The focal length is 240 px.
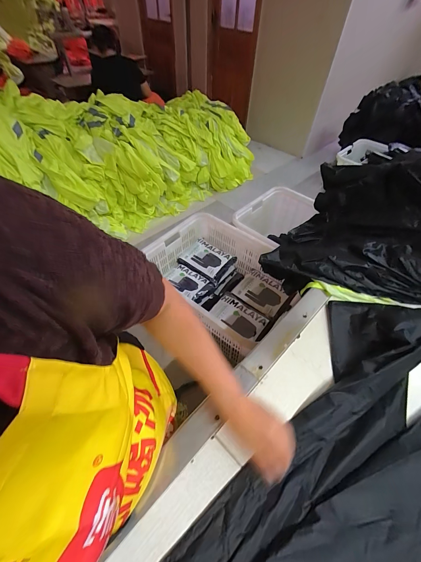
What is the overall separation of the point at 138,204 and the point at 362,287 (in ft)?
5.581

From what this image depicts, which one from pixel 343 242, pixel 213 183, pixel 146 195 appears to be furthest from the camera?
pixel 213 183

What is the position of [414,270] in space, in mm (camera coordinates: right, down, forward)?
(499, -27, 597)

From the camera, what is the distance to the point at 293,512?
359mm

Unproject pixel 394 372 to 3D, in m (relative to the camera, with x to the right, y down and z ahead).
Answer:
(0.333, 0.165, 0.440)

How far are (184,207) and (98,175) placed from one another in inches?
28.12

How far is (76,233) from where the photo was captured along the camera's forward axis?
0.613 feet

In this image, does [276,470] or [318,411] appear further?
[318,411]

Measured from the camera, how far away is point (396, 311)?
0.506 metres

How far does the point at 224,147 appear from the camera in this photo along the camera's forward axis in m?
2.200

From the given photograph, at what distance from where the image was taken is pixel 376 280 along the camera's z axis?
0.615 m

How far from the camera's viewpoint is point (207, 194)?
2.260 m

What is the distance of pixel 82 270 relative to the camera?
7.52 inches

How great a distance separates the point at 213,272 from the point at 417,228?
974 mm

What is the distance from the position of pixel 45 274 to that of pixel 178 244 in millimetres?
1334

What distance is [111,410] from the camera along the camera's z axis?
0.212 metres

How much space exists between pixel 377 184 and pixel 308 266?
35.9cm

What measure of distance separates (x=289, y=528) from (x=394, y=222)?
69.3 cm

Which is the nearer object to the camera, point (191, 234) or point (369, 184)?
point (369, 184)

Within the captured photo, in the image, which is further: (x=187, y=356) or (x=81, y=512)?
(x=187, y=356)

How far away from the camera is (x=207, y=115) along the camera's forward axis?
214.6cm

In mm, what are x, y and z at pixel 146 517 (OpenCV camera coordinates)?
(-95, 349, 359)

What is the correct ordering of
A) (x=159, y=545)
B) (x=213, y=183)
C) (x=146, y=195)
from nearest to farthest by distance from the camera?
(x=159, y=545) < (x=146, y=195) < (x=213, y=183)
